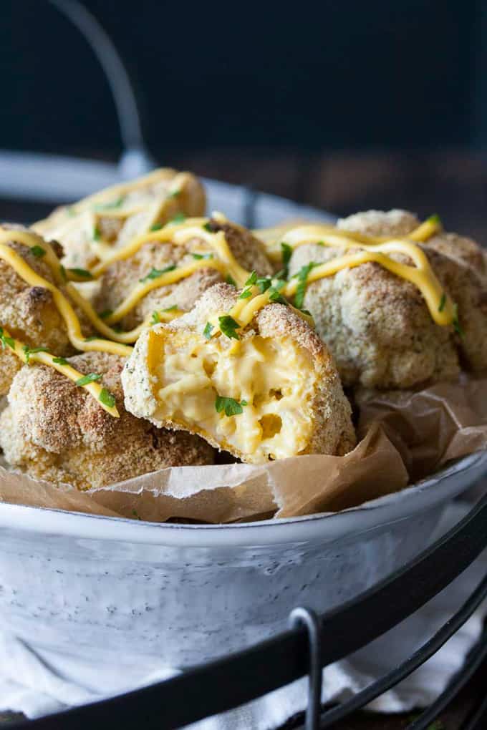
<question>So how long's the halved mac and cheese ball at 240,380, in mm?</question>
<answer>55 mm</answer>
